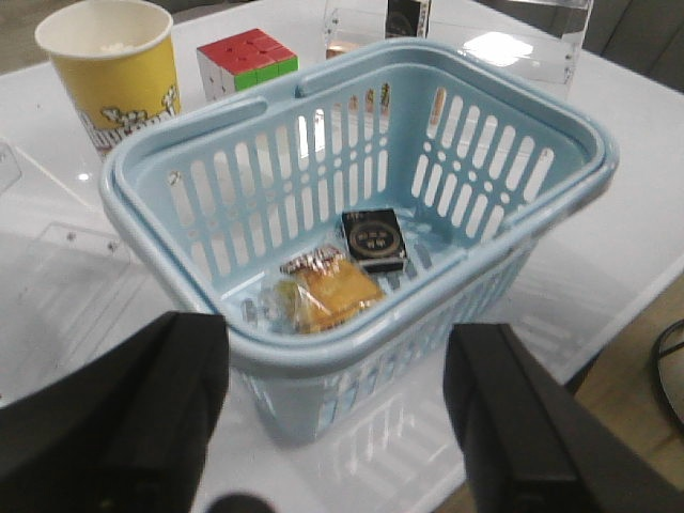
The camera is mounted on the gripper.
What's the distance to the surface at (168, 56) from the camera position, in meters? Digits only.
0.489
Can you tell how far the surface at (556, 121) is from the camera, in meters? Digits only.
0.393
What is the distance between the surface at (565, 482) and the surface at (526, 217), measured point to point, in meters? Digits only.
0.258
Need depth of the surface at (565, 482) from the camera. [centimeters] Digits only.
7.1
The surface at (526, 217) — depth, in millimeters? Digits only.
313
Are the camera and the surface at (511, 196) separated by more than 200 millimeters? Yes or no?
yes
